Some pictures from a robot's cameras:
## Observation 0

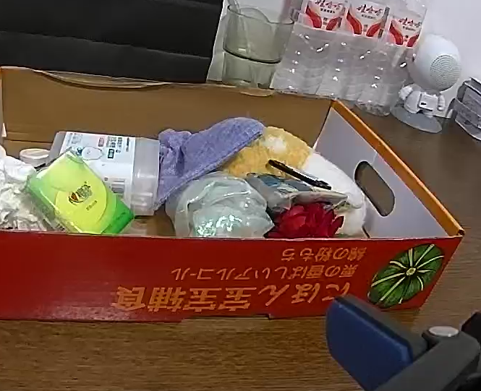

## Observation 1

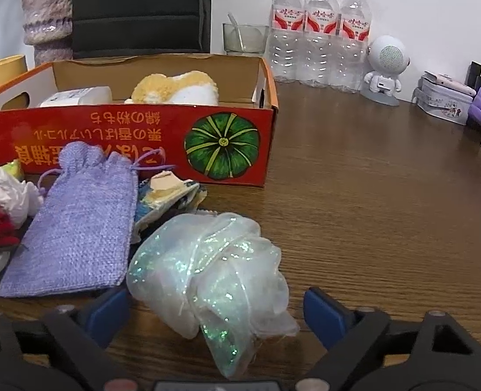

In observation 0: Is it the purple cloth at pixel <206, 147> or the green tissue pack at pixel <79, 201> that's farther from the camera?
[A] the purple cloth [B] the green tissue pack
[A]
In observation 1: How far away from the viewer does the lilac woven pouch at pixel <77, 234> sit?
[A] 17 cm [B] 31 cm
[A]
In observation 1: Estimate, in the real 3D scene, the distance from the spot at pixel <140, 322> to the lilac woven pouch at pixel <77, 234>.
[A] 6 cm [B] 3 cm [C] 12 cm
[A]
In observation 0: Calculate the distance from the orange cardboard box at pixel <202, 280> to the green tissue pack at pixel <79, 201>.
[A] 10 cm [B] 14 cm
[A]
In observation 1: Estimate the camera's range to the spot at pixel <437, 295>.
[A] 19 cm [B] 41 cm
[A]
